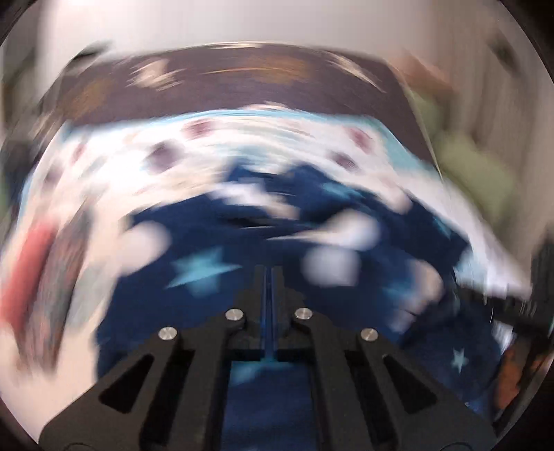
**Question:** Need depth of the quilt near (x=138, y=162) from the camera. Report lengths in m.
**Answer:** 0.508

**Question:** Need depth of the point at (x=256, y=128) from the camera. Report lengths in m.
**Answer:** 0.601

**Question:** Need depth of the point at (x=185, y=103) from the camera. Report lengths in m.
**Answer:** 0.663

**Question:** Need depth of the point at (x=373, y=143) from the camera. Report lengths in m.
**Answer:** 0.694

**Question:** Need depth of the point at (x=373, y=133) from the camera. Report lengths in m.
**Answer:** 0.709

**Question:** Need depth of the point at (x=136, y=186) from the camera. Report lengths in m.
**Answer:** 0.453

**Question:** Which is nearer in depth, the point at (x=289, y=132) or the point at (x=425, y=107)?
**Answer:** point at (x=289, y=132)

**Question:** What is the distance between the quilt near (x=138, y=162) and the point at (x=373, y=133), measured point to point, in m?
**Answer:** 0.816

